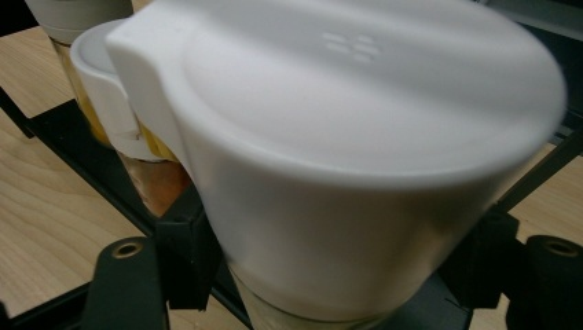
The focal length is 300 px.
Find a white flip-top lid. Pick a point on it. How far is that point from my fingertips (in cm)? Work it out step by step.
Where the fingertips would meet: pixel (314, 182), depth ≈ 11.2 cm
White flip-top lid: pixel (90, 58), depth ≈ 12.6 cm
Ahead = object depth − fingertip depth = 12.6 − 11.2 = 1.4 cm
Right of the fingertips ≈ -9.4 cm
Down from the fingertips ≈ -5.2 cm
Straight-line distance = √(ahead² + right² + down²) = √(1.4² + (-9.4)² + (-5.2)²) = 10.8 cm
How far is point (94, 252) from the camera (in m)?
0.217
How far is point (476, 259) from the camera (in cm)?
7.1
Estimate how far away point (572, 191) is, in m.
0.294
